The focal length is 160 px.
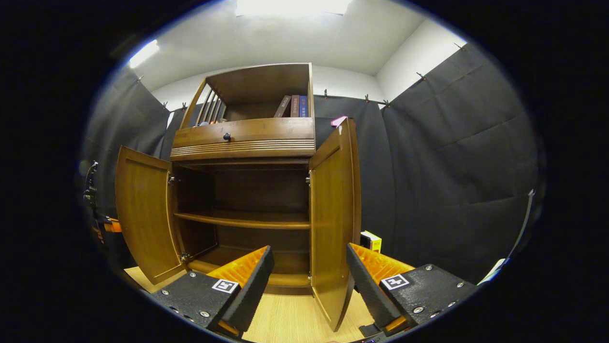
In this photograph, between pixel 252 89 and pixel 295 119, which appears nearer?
pixel 295 119

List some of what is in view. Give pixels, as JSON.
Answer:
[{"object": "pale wood floor", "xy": [291, 320]}, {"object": "small yellow box", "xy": [372, 241]}]

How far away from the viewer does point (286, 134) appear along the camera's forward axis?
0.482 metres

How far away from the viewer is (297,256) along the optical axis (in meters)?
0.720

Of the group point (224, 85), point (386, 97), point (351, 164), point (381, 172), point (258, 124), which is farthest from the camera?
point (386, 97)

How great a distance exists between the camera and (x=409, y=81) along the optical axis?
1.245 meters

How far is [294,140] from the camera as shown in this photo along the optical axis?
18.77 inches

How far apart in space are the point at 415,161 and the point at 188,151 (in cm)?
127.1

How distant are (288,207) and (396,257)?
0.953m

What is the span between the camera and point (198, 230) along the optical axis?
1.903ft

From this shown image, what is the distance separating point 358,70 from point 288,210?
2.714 meters

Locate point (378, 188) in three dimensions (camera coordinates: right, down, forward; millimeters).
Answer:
(541, 135, 1021)

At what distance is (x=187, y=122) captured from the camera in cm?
52.6

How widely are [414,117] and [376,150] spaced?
436 mm

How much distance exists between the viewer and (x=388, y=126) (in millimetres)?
1144

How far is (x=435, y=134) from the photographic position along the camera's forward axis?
669 millimetres

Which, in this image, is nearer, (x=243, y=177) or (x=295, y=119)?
(x=295, y=119)

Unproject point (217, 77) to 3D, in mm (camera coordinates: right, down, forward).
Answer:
(-514, -629, 636)
